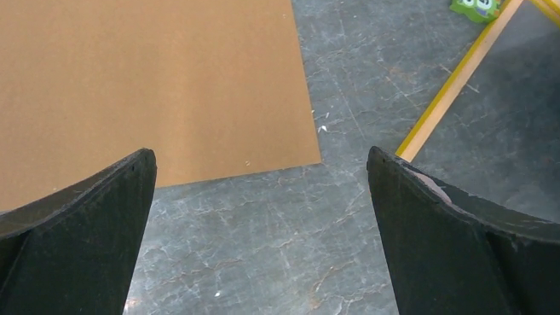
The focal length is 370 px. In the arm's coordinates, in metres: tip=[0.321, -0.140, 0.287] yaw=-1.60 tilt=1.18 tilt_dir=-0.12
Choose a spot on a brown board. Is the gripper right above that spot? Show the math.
Brown board: at (114, 46)
Where the gripper would land: (211, 196)
Gap right in the picture ≈ -0.117 m
Gap up in the picture ≈ 0.166 m
Picture right, in the arm's axes = (cos(yaw), sin(yaw)) = (cos(-1.60), sin(-1.60)) = (-0.029, -1.000)
Picture up, in the arm's axes = (-sin(yaw), cos(yaw)) = (1.000, -0.029)
Move = gap right × picture right + gap up × picture up = -0.117 × (-0.029, -1.000) + 0.166 × (1.000, -0.029) = (0.169, 0.112) m
Target = tip + move = (0.321, -0.140) + (0.169, 0.112) = (0.490, -0.028) m
Length of the move = √(0.169² + 0.112²) = 0.203 m
Lined up (within 0.02 m)? 0.203 ≥ 0.02, so no
